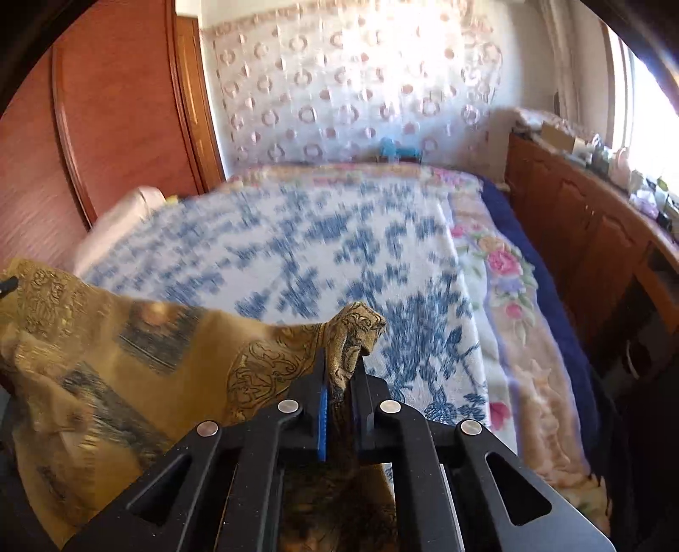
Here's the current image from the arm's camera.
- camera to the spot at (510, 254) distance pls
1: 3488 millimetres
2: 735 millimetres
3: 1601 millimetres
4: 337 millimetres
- 2: 735 millimetres
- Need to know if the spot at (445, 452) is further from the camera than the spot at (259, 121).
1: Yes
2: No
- 2: No
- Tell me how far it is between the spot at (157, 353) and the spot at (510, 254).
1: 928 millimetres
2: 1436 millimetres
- 1: 928 millimetres
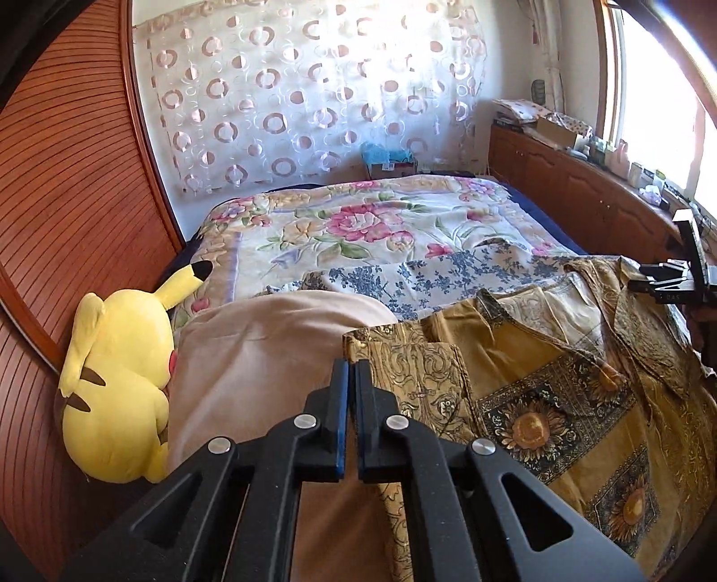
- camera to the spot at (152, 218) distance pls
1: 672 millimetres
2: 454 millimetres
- 1: 672 millimetres
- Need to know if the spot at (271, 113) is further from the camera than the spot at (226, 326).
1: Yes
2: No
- 1: Yes
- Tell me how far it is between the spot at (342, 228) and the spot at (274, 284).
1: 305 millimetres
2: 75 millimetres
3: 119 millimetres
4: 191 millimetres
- 1: 305 millimetres
